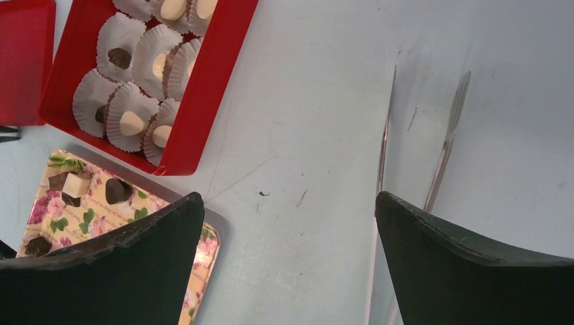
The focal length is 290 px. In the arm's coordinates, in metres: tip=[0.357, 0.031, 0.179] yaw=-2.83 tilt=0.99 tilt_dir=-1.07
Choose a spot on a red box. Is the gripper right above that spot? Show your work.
Red box: pixel (216, 42)
Spot straight below the gripper: (334, 190)
Gap right in the image ≈ -0.113 m
Gap up in the image ≈ 0.157 m
Image right, in the arm's axes = (cos(yaw), sin(yaw)) = (cos(-2.83), sin(-2.83)) = (-0.952, -0.307)
Image up, in the arm's axes = (-sin(yaw), cos(yaw)) = (0.307, -0.952)
Move = gap right × image right + gap up × image up = -0.113 × (-0.952, -0.307) + 0.157 × (0.307, -0.952) = (0.156, -0.115) m
Target = tip + move = (0.357, 0.031) + (0.156, -0.115) = (0.513, -0.084) m
Distance to move = √(0.156² + (-0.115)²) = 0.194 m
Lined up (within 0.02 m)? 0.194 ≥ 0.02, so no
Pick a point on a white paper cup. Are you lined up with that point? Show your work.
White paper cup: pixel (96, 88)
Spot straight below the gripper: (334, 190)
Gap right in the image ≈ -0.324 m
Gap up in the image ≈ 0.143 m
Image right, in the arm's axes = (cos(yaw), sin(yaw)) = (cos(-2.83), sin(-2.83)) = (-0.952, -0.307)
Image up, in the arm's axes = (-sin(yaw), cos(yaw)) = (0.307, -0.952)
Move = gap right × image right + gap up × image up = -0.324 × (-0.952, -0.307) + 0.143 × (0.307, -0.952) = (0.352, -0.037) m
Target = tip + move = (0.357, 0.031) + (0.352, -0.037) = (0.709, -0.006) m
Distance to move = √(0.352² + (-0.037)²) = 0.354 m
Lined up (within 0.02 m)? 0.354 ≥ 0.02, so no
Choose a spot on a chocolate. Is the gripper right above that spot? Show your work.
Chocolate: pixel (118, 189)
Spot straight below the gripper: (334, 190)
Gap right in the image ≈ -0.270 m
Gap up in the image ≈ 0.002 m
Image right, in the arm's axes = (cos(yaw), sin(yaw)) = (cos(-2.83), sin(-2.83)) = (-0.952, -0.307)
Image up, in the arm's axes = (-sin(yaw), cos(yaw)) = (0.307, -0.952)
Move = gap right × image right + gap up × image up = -0.270 × (-0.952, -0.307) + 0.002 × (0.307, -0.952) = (0.258, 0.081) m
Target = tip + move = (0.357, 0.031) + (0.258, 0.081) = (0.615, 0.112) m
Distance to move = √(0.258² + 0.081²) = 0.270 m
Lined up (within 0.02 m)? 0.270 ≥ 0.02, so no
